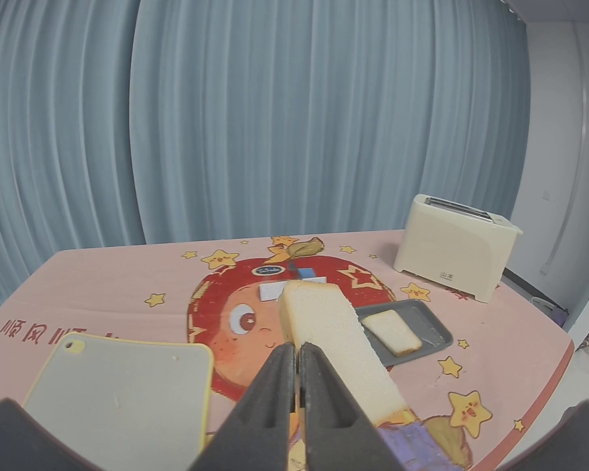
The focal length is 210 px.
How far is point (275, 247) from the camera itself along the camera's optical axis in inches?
20.59

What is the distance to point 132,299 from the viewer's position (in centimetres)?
31.0

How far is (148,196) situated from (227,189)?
1.251 feet

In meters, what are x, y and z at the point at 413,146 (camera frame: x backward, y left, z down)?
(-1.123, -0.715, -0.539)

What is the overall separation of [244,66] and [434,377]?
115.2 centimetres

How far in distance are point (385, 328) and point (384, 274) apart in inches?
6.73

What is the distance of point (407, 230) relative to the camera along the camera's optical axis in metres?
0.408

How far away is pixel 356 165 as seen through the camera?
1114 millimetres

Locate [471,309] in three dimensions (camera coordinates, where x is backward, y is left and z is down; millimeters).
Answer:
(-320, -341, 139)

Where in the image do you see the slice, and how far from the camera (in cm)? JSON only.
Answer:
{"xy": [335, 343], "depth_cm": 9.0}

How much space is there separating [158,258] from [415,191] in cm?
141.2

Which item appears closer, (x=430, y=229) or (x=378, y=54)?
(x=430, y=229)

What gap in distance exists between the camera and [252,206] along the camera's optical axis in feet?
3.417

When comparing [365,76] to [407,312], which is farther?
[365,76]

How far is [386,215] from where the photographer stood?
127.8cm

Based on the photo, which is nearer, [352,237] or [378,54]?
[352,237]

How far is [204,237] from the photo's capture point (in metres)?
1.060

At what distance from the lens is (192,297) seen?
336 mm
